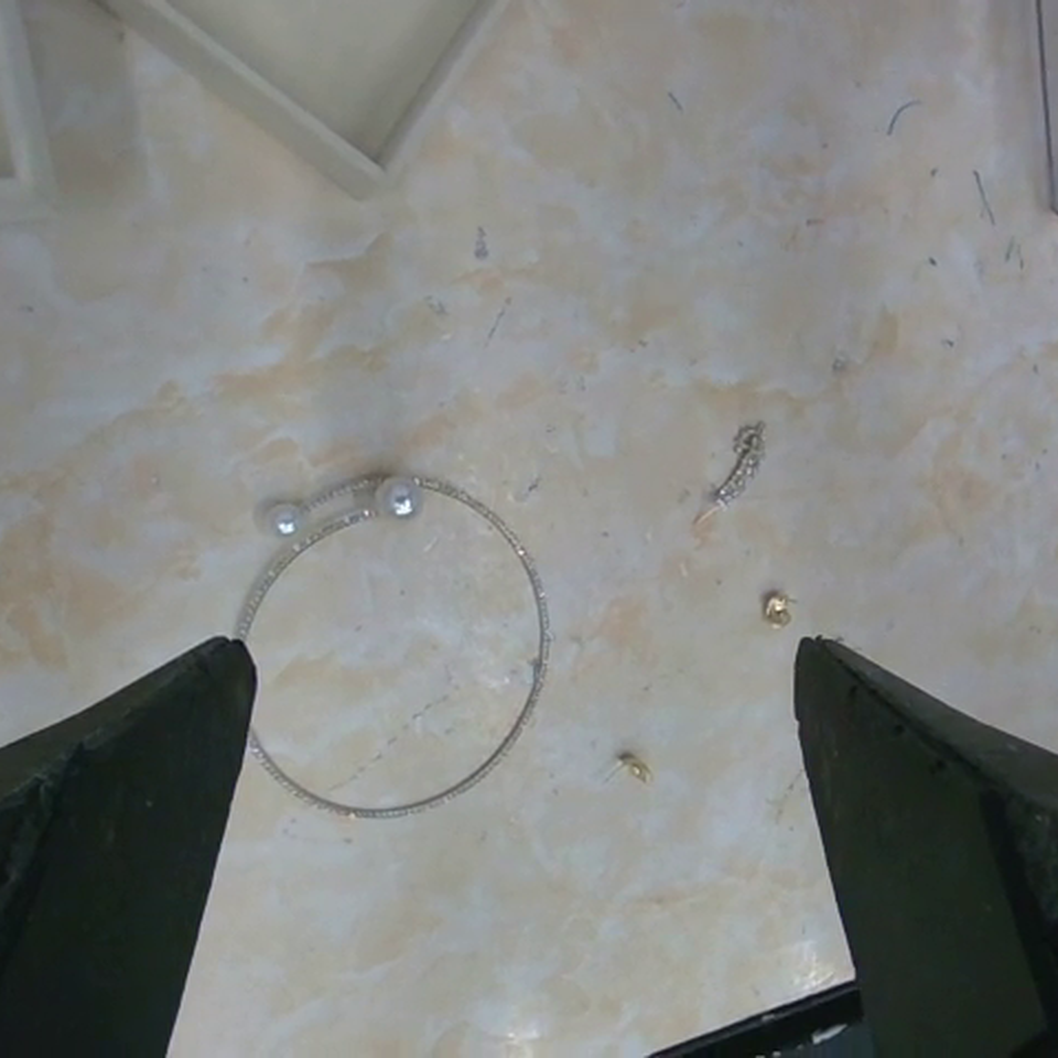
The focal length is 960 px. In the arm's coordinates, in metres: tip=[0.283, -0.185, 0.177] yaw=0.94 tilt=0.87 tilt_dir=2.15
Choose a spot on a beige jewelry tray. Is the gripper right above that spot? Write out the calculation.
Beige jewelry tray: pixel (333, 67)
Spot straight below the gripper: (316, 556)
Error right in the picture: about 0.004 m
Error up in the picture: about 0.148 m
Picture right, in the arm's axes = (cos(yaw), sin(yaw)) = (cos(0.94), sin(0.94)) = (0.590, 0.808)
Picture up, in the arm's axes = (-sin(yaw), cos(yaw)) = (-0.808, 0.590)
Move = error right * picture right + error up * picture up = 0.004 * (0.590, 0.808) + 0.148 * (-0.808, 0.590) = (-0.117, 0.091) m
Target = tip + move = (0.283, -0.185) + (-0.117, 0.091) = (0.166, -0.094) m
Length of the move = sqrt((-0.117)^2 + 0.091^2) = 0.148 m
Lined up (within 0.02 m)? 0.148 >= 0.02, so no
